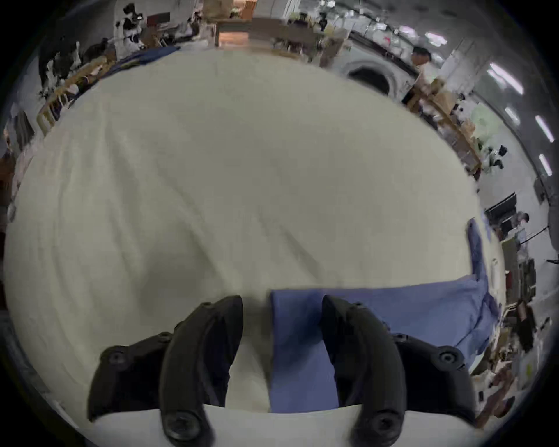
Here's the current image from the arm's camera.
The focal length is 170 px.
What distance is pixel (366,102) from the camera at, in meters? Leave out the unit. 0.350
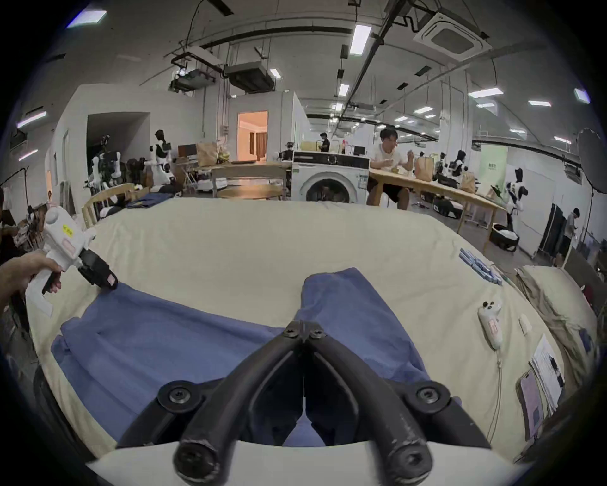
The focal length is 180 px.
What distance is pixel (435,108) from the camera at, in meters? Leave out the unit. 4.276
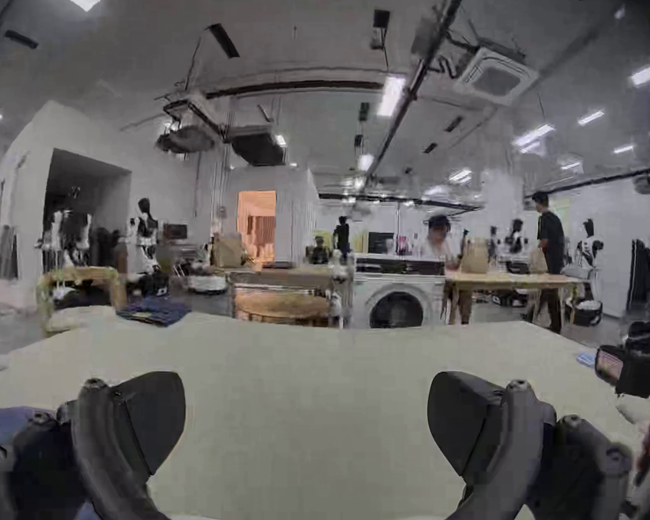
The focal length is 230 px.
What distance is pixel (501,190) from the camera at, in meters? Leave out the unit. 5.194
